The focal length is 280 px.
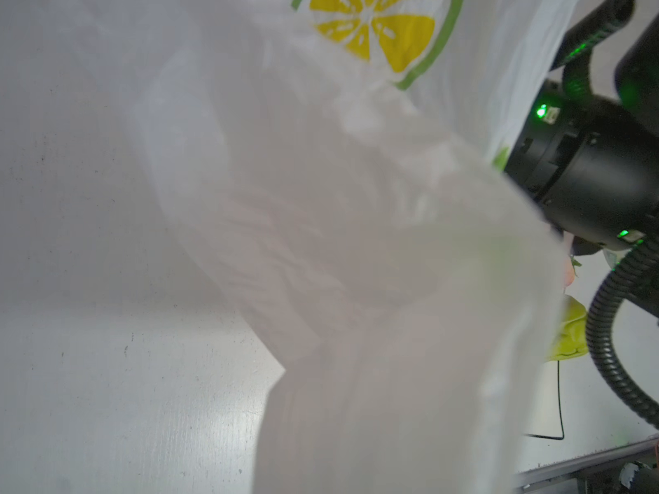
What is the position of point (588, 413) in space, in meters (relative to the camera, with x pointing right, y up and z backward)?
(0.356, -0.215, -0.385)

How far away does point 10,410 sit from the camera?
17.5 cm

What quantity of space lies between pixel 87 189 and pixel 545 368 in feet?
1.74

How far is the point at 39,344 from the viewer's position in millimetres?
185

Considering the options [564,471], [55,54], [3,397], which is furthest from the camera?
[564,471]

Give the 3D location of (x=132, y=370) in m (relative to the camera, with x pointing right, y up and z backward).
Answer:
(-0.151, -0.089, -0.203)

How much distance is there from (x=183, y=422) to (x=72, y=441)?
0.07 metres

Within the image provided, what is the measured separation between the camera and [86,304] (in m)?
0.20

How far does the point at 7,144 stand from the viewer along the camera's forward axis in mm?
194

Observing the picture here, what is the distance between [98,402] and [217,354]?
8.6 centimetres

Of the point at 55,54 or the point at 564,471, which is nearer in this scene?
the point at 55,54

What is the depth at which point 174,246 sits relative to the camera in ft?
0.74

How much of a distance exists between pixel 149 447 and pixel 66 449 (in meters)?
0.05

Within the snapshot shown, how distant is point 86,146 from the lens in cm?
21.1

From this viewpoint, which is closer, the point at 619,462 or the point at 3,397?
the point at 3,397

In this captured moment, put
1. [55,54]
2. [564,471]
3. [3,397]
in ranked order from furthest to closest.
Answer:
[564,471] → [55,54] → [3,397]

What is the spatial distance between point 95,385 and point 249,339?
0.11 meters

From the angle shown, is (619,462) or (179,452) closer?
(179,452)

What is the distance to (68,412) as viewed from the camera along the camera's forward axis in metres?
0.19

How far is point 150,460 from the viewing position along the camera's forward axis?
0.657 feet

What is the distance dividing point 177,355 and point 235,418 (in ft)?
0.23

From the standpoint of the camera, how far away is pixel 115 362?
0.20 m

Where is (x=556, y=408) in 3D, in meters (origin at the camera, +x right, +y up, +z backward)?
(0.295, -0.197, -0.363)
